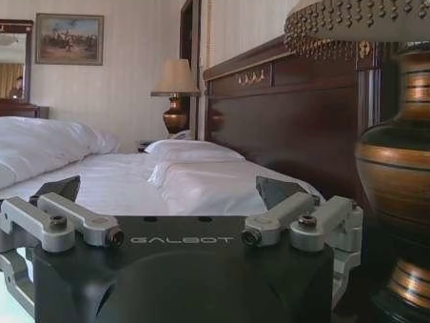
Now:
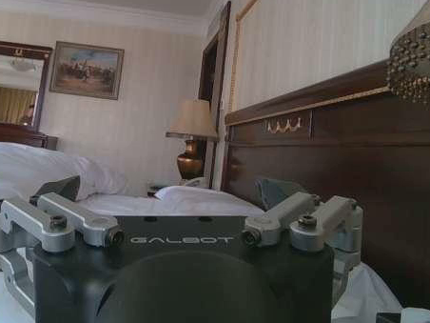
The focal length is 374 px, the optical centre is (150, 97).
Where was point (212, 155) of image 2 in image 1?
[195, 109]
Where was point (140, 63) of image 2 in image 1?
[120, 27]
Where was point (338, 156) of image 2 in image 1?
[292, 101]
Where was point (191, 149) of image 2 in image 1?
[175, 105]
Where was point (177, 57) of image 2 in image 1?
[156, 18]
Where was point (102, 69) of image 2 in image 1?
[84, 36]
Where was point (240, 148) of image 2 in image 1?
[218, 100]
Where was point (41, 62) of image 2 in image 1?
[23, 35]
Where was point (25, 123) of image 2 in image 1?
[14, 96]
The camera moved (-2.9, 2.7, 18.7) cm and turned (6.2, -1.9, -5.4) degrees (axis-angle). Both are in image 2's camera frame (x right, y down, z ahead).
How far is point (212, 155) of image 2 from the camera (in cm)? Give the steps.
Match in image 1: (195, 109)
Lens distortion: small
Without the rotation = (195, 109) rotated by (-6.2, 1.9, 5.4) degrees = (205, 155)
Disparity in x = 205 − 212 = -7 px, too small to triangulate
Estimated depth ≈ 313.3 cm
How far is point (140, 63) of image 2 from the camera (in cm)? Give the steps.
Match in image 1: (120, 27)
Lens distortion: small
Without the rotation = (120, 27) rotated by (-6.2, 1.9, 5.4) degrees = (138, 66)
Disparity in y = 66 − 63 = 3 px, too small to triangulate
Estimated depth ≈ 438.5 cm
